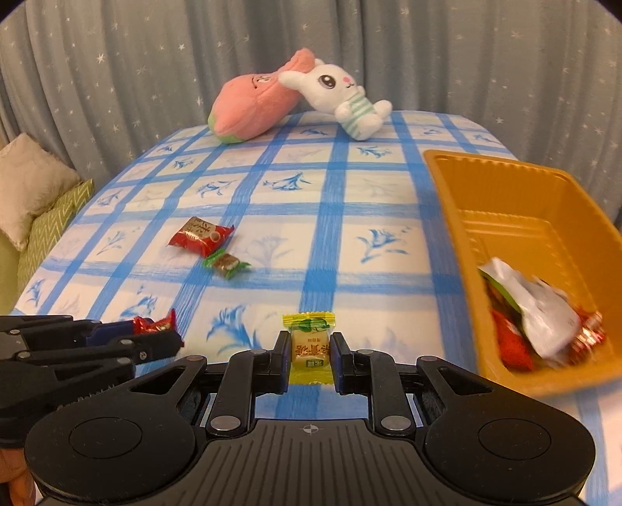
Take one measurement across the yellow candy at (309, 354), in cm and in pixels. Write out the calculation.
True size ≈ 3.7 cm
Endpoints: (308, 312), (310, 385)
Size in pixels = √((310 - 308)² + (385 - 312)²) = 73 px
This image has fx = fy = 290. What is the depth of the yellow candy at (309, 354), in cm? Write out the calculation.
Depth = focal length · true size / size in pixels = 290 · 3.7 / 73 = 14.7 cm
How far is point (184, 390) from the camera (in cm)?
6.7
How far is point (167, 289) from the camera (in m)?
0.270
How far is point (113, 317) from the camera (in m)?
0.249
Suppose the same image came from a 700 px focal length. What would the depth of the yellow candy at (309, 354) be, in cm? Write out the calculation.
Depth = focal length · true size / size in pixels = 700 · 3.7 / 73 = 35.5 cm
